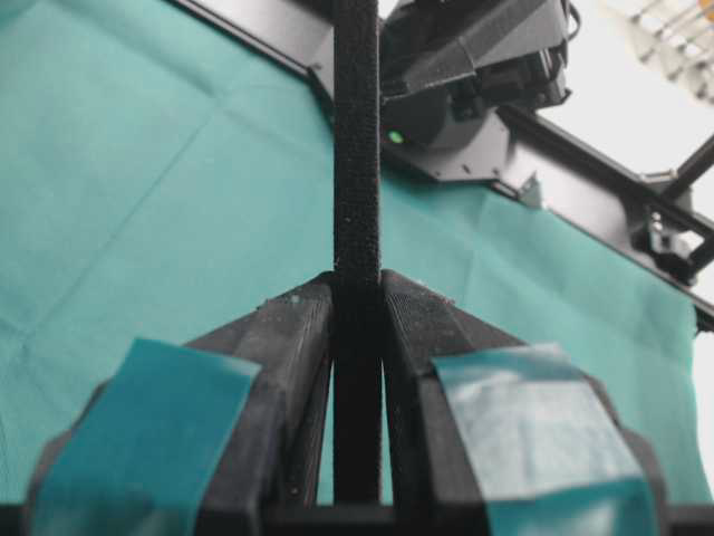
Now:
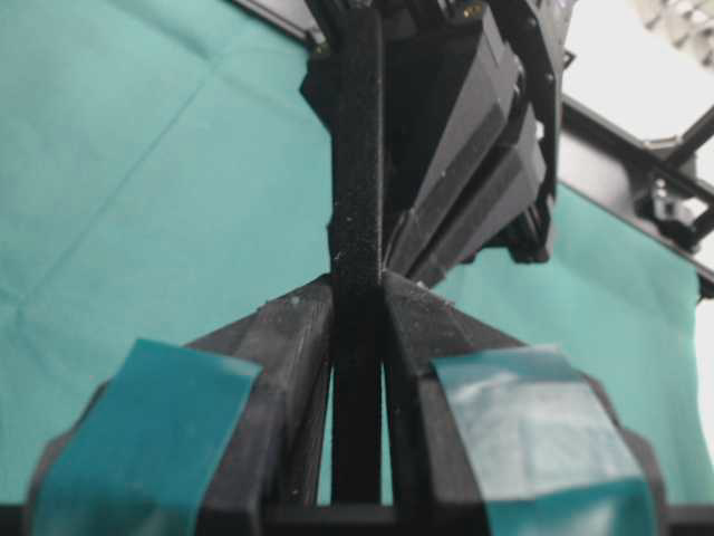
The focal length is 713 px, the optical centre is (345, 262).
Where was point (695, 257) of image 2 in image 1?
[692, 290]
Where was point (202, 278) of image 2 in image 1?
[206, 313]
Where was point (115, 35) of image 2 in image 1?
[121, 71]
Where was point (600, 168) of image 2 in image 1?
[597, 202]
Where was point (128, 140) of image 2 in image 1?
[134, 175]
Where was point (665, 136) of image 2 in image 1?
[661, 170]
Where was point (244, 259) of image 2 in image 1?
[248, 294]
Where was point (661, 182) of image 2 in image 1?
[657, 215]
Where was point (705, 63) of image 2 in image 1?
[699, 95]
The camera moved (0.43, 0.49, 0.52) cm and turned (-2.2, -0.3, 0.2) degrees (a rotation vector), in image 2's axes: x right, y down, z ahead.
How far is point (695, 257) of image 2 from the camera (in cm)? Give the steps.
In image 1: (692, 290)
Lens distortion: small
Corrected for the turn = (692, 290) rotated by (2.2, 0.3, -0.2) degrees = (696, 261)
Disparity in y = 261 - 257 = 4 px, too small to triangulate
Estimated depth ≈ 71.4 cm
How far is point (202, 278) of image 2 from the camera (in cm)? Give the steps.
In image 1: (206, 313)
Lens distortion: small
Corrected for the turn = (206, 313) rotated by (2.2, 0.3, -0.2) degrees = (210, 286)
Disparity in x = 210 - 202 = 8 px, too small to triangulate
Estimated depth ≈ 42.8 cm
